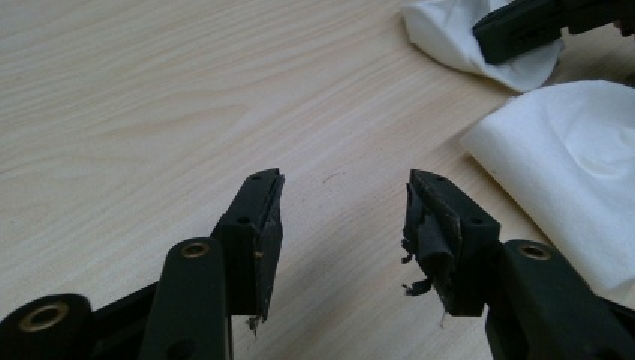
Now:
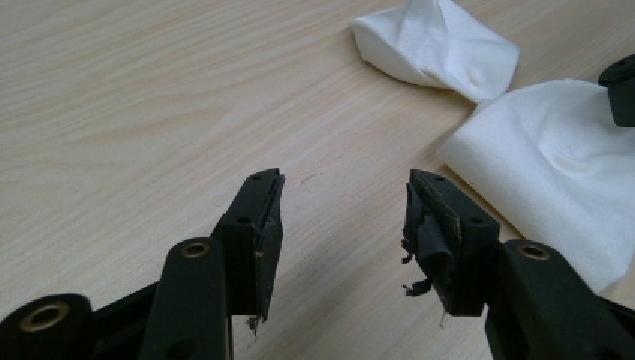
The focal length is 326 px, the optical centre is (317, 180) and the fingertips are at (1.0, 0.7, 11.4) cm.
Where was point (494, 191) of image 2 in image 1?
[515, 180]
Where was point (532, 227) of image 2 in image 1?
[549, 219]
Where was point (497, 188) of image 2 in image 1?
[518, 177]
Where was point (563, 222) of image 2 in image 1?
[582, 216]
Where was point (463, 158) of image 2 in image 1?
[487, 146]
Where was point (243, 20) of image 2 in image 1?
[267, 15]
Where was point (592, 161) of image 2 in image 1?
[619, 165]
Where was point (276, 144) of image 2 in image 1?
[300, 141]
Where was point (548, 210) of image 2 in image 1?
[567, 202]
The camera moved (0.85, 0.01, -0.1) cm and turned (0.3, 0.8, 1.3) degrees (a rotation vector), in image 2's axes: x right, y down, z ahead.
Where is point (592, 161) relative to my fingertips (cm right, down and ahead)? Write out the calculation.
In image 1: (619, 165)
Lens distortion: small
Corrected for the turn = (619, 165) rotated by (-0.3, -0.8, -1.3) degrees = (610, 160)
Parallax in x = 610 - 592 = 18 px
Pixels from centre = 610 - 317 = 293 px
Depth = (focal length · move right - pixels from centre · move ahead) / parallax = (326 · 0.85 - 293 · (-0.1)) / 18 = (277.1 - (-29.3)) / 18 = 306.4 / 18 = 17.0 cm
Right of the camera ≈ 14.5 cm
Down from the camera ≈ -1.0 cm
From the fingertips = (right, down, depth) - fingertips = (14.5, -1.0, 17.0) - (1.0, 0.7, 11.4) = (13.5, -1.7, 5.6) cm
Would the fingertips close on that exact spot? no
